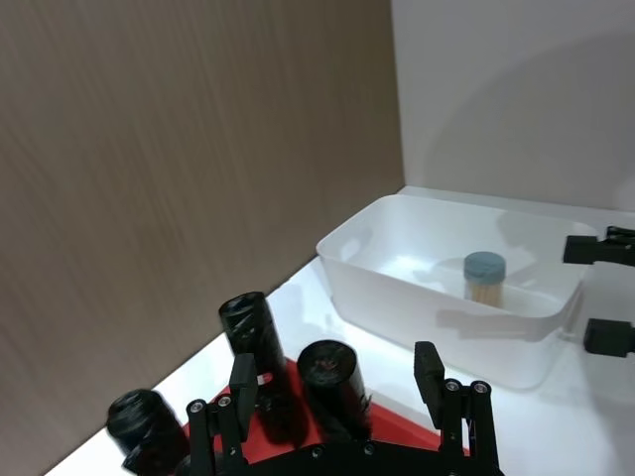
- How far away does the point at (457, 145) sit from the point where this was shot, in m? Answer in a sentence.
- The estimated depth of the point at (457, 145) from the camera is 0.820 m.
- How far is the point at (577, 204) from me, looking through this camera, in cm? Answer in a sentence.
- From the viewpoint of this photo, the point at (577, 204) is 72.3 cm away.
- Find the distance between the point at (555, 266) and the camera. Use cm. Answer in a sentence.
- Relative to the camera, the point at (555, 266) sits at a depth of 51.1 cm.
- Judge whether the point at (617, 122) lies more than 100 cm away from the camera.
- no
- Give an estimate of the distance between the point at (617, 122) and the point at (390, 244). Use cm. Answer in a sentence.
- The direct distance between the point at (617, 122) and the point at (390, 244) works out to 41.5 cm.
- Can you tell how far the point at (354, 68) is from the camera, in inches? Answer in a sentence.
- The point at (354, 68) appears at a camera distance of 28.4 in.
